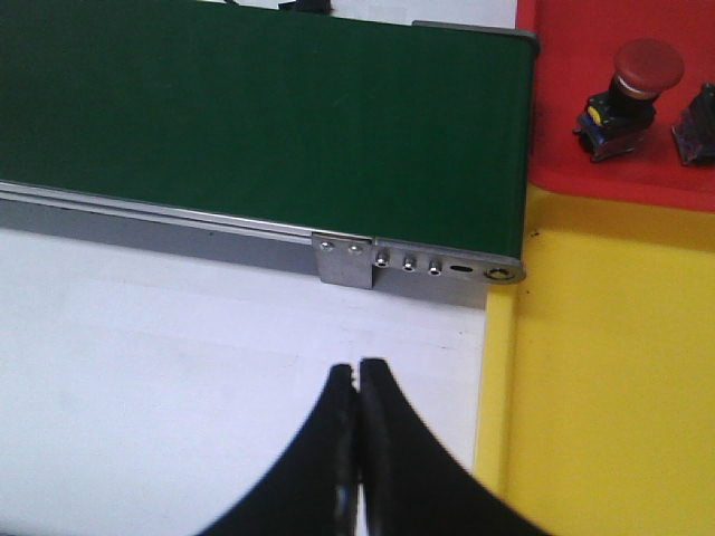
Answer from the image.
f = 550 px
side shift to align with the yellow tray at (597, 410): Right 13.2 centimeters
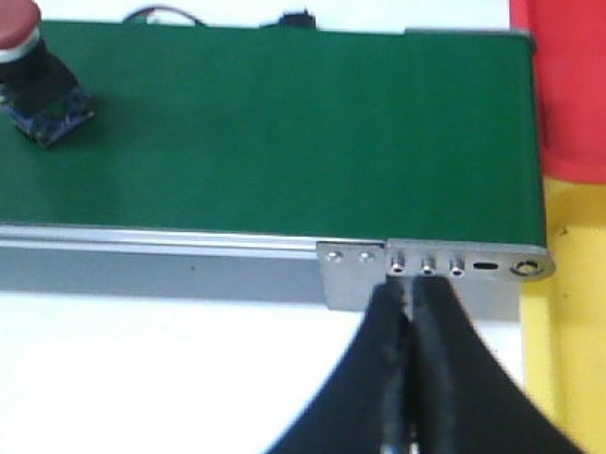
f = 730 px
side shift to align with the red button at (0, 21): Left 18.8 centimeters
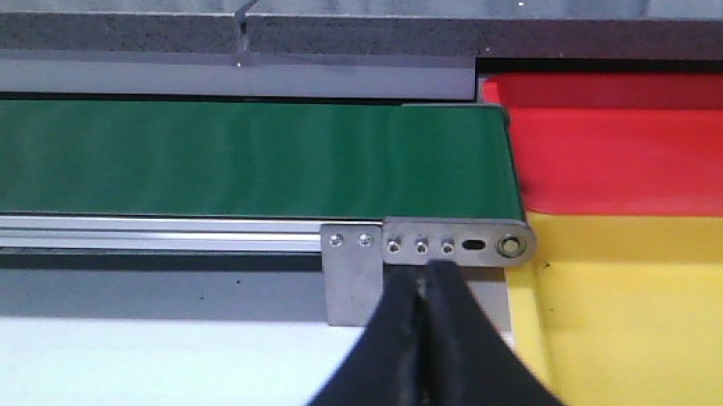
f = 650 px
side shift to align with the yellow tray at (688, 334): Right 14.3 centimeters
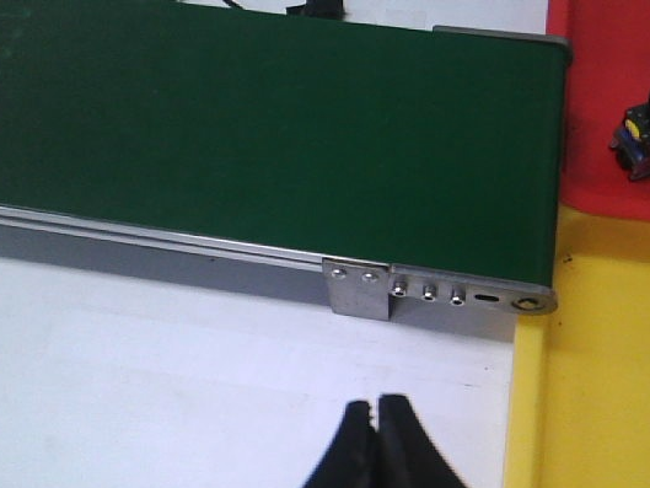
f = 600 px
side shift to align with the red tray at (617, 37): Right 16.6 centimeters
